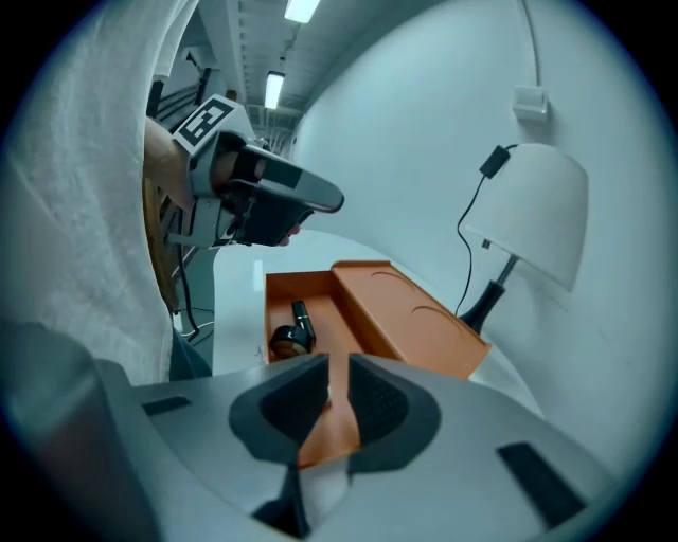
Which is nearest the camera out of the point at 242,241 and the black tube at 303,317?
point at 242,241
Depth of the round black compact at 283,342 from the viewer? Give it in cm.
16.4
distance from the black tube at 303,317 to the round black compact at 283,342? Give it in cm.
6.0
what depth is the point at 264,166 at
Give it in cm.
11.6
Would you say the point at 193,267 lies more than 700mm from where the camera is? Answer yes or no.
Yes.
